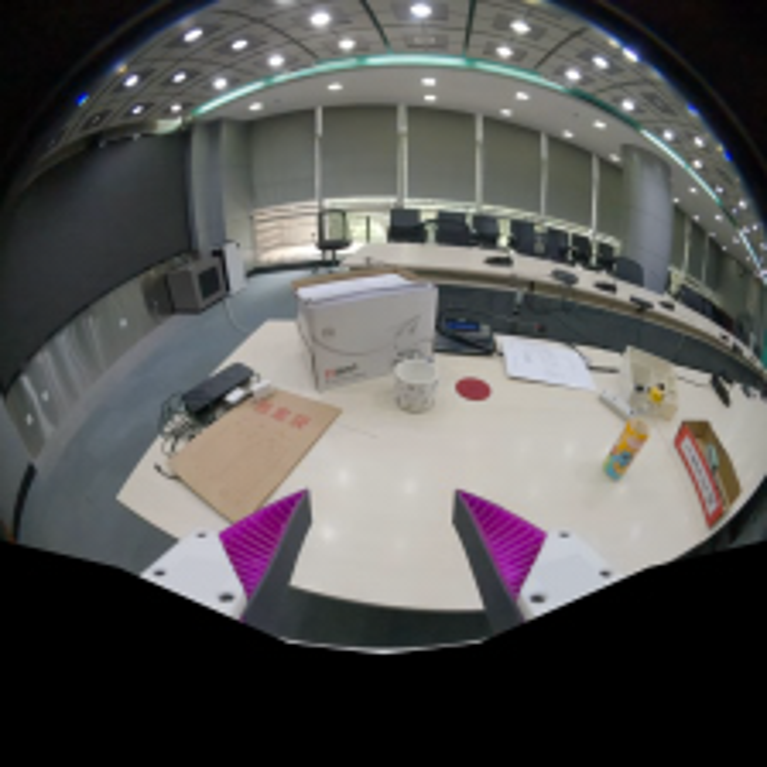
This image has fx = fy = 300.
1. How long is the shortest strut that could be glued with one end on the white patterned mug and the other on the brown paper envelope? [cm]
12.8
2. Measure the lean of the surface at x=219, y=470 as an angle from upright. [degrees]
87
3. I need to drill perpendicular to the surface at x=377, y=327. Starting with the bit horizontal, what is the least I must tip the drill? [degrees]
0
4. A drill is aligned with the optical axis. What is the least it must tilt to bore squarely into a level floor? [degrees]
55
